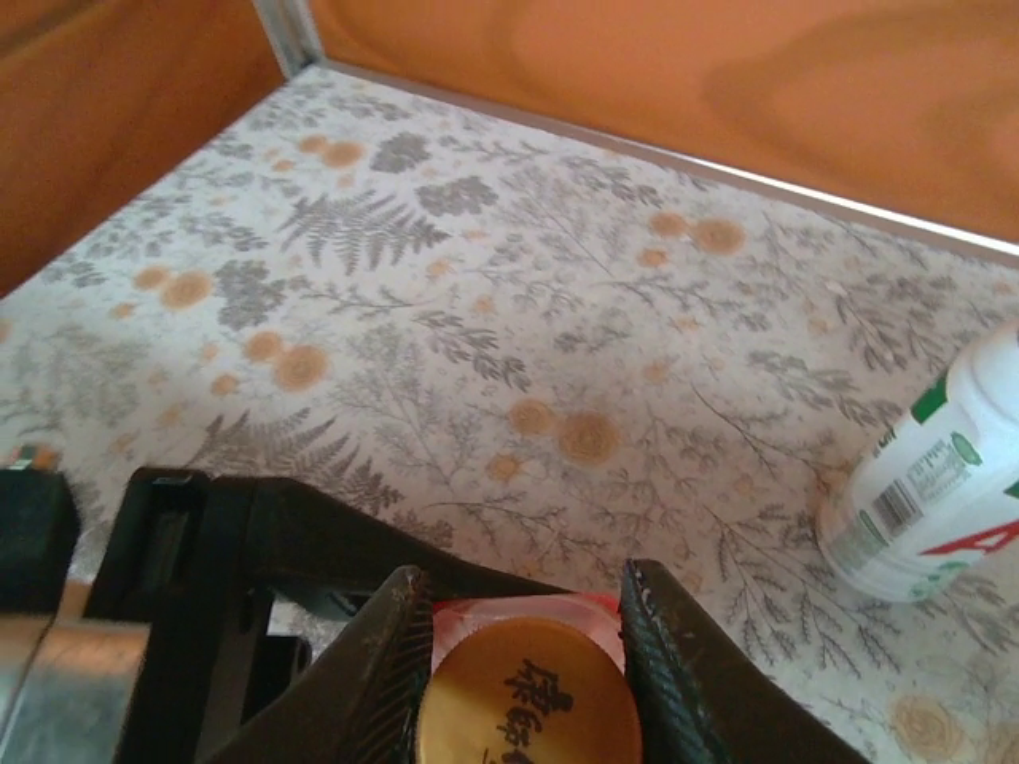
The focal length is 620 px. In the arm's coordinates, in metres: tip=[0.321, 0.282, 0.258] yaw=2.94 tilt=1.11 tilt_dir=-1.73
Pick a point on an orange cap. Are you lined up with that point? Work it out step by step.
Orange cap: at (534, 704)
Where the gripper would land if it went straight down: (572, 761)
Gap right in the image ≈ 0.001 m
Gap up in the image ≈ -0.016 m (measured parallel to the ground, though from here the point appears above the landing spot)
Image right, in the arm's axes = (cos(yaw), sin(yaw)) = (cos(2.94), sin(2.94)) = (-0.980, 0.200)
Image up, in the arm's axes = (-sin(yaw), cos(yaw)) = (-0.200, -0.980)
Move = gap right * image right + gap up * image up = 0.001 * (-0.980, 0.200) + (-0.016) * (-0.200, -0.980) = (0.002, 0.016) m
Goal = tip + move = (0.321, 0.282) + (0.002, 0.016) = (0.323, 0.298) m
Distance to move = sqrt(0.002^2 + 0.016^2) = 0.016 m
Lined up (within 0.02 m)? 0.016 < 0.02, so yes
